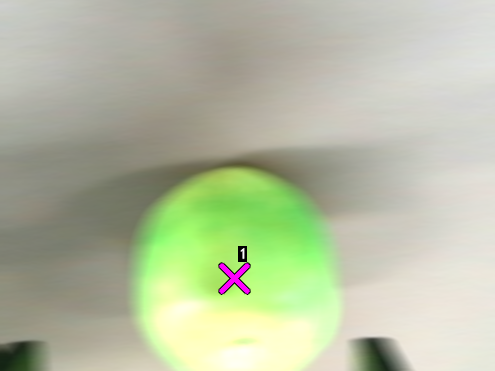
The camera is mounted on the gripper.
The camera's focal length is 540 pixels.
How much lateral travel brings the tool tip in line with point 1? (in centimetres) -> right 1.1 cm
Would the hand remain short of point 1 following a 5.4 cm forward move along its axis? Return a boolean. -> false
